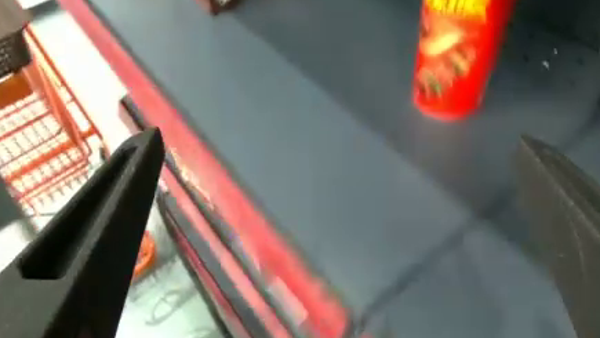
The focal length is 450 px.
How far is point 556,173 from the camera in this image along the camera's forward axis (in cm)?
10.1

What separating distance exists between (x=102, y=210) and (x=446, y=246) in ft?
0.936

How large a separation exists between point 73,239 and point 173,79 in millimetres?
405

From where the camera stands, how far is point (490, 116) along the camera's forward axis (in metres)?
0.397

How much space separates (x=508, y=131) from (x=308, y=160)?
0.573 ft

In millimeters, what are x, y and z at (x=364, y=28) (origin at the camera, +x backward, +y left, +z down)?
(-487, -71, -154)

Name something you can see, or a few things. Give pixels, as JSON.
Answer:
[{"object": "orange wire cart", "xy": [47, 145]}]

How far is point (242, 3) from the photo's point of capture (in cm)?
53.3

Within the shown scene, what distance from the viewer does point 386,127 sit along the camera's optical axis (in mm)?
404

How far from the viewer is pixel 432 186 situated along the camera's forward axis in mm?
362

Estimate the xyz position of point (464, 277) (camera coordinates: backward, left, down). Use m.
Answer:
(-0.316, -0.115, 0.076)

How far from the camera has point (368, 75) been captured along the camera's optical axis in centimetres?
44.5

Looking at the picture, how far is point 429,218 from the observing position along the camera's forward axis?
0.346 m

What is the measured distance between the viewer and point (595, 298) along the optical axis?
0.281 ft

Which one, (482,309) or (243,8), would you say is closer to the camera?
(482,309)

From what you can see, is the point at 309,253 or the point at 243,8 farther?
the point at 243,8

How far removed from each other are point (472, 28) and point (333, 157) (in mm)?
151
